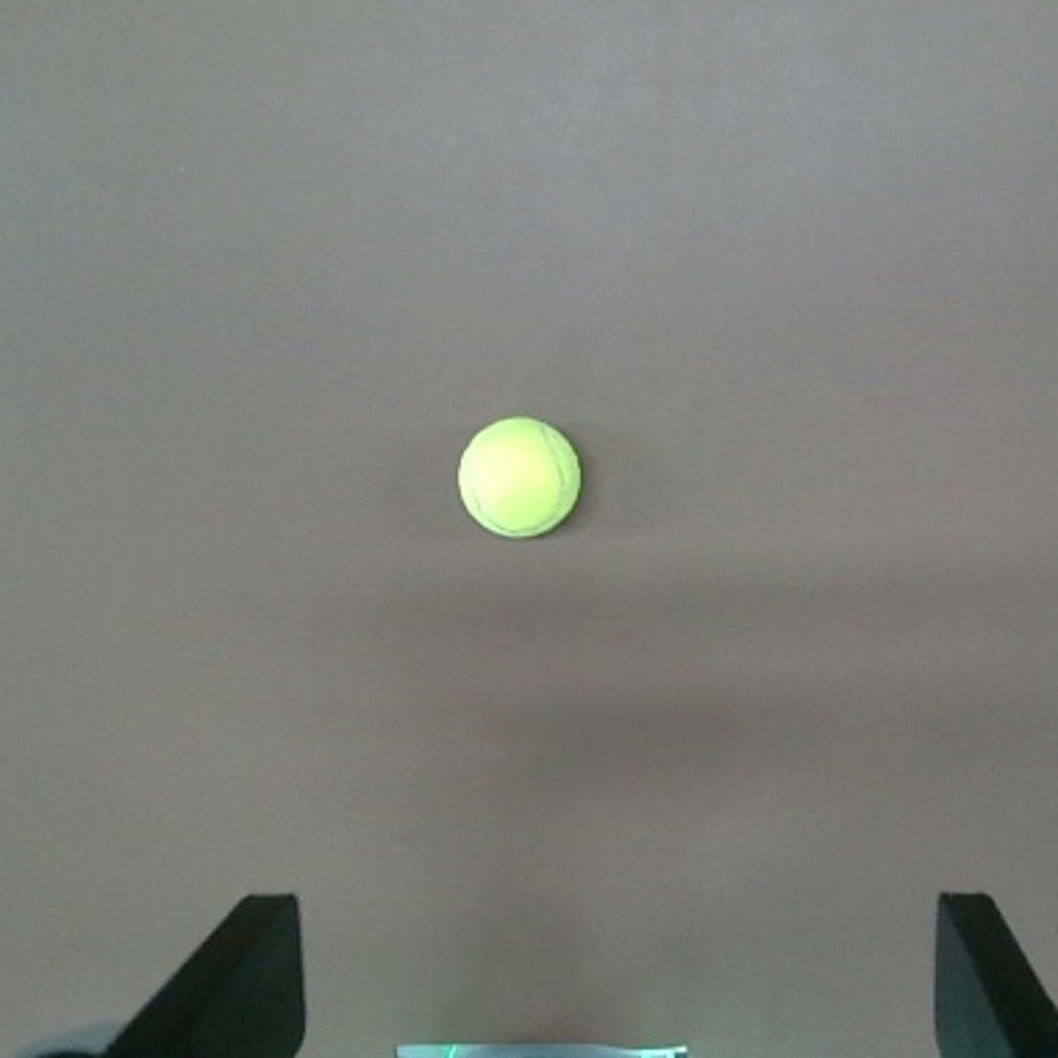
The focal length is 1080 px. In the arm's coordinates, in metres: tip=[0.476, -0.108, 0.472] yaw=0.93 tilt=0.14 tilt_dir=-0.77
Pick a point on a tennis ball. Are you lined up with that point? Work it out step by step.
Tennis ball: at (520, 479)
Spot straight below the gripper: (688, 430)
Error right in the picture: about -0.090 m
Error up in the picture: about -0.018 m
Picture right, in the arm's axes = (cos(yaw), sin(yaw)) = (cos(0.93), sin(0.93)) = (0.598, 0.802)
Picture up, in the arm's axes = (-sin(yaw), cos(yaw)) = (-0.802, 0.598)
Move = error right * picture right + error up * picture up = -0.090 * (0.598, 0.802) + (-0.018) * (-0.802, 0.598) = (-0.039, -0.083) m
Target = tip + move = (0.476, -0.108) + (-0.039, -0.083) = (0.437, -0.191) m
Distance to move = sqrt((-0.039)^2 + (-0.083)^2) = 0.092 m
Lined up (within 0.02 m)? 0.092 >= 0.02, so no
